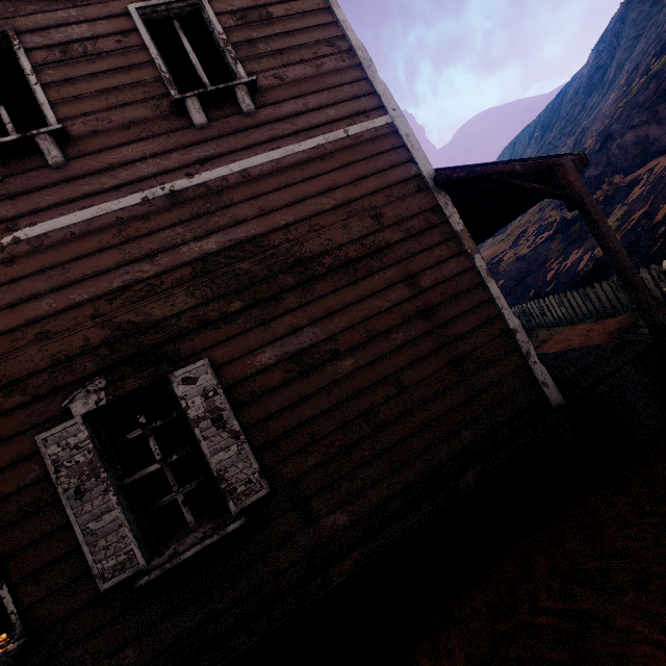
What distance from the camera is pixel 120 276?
10.5 ft

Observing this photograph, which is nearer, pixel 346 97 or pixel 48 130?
pixel 48 130

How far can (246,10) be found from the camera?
4.02 m

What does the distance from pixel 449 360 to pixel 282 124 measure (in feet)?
10.8

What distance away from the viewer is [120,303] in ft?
10.3

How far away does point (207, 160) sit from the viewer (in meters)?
3.57

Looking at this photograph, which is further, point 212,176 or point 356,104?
point 356,104

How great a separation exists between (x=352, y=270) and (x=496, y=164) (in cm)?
256

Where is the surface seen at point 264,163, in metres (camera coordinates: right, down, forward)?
(-0.76, -1.88, 3.69)

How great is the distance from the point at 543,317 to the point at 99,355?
513 inches

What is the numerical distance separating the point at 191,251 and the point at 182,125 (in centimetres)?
143

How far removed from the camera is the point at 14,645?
8.13 feet

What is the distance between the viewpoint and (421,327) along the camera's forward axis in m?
3.71

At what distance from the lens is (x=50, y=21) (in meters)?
3.50

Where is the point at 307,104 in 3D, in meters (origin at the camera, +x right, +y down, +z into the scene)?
(-0.30, -2.70, 3.94)

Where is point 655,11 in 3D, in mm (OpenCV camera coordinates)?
(27640, -27551, 28578)

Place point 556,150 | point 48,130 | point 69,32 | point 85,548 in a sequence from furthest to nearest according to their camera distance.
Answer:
point 556,150 > point 69,32 > point 48,130 > point 85,548

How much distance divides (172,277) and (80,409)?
1409mm

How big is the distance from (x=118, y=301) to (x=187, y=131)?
1978 mm

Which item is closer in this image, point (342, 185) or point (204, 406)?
point (204, 406)

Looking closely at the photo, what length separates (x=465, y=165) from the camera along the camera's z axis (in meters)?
4.27

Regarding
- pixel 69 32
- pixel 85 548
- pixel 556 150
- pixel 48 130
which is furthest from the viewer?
pixel 556 150

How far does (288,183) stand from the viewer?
3.70m
